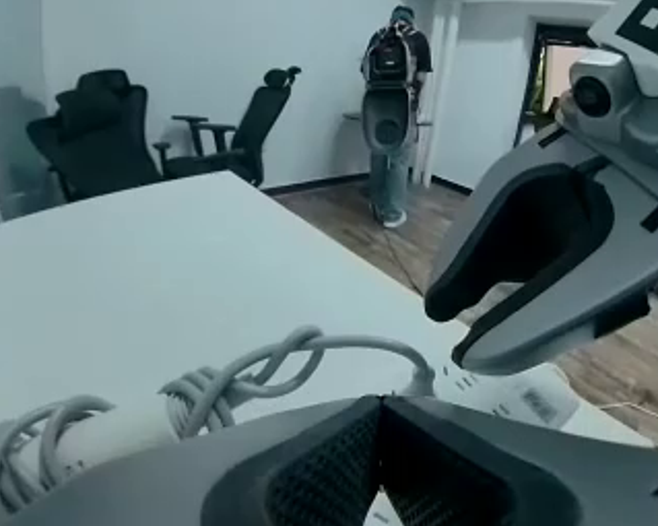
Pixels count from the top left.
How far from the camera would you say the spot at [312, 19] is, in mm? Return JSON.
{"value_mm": 2079}
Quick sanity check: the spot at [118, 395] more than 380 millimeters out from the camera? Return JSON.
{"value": false}
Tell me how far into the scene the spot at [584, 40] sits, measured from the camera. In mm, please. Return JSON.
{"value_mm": 1721}
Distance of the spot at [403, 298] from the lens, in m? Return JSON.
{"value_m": 0.330}
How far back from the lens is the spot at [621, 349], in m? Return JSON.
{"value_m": 1.130}
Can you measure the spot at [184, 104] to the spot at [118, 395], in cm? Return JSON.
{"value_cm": 226.2}
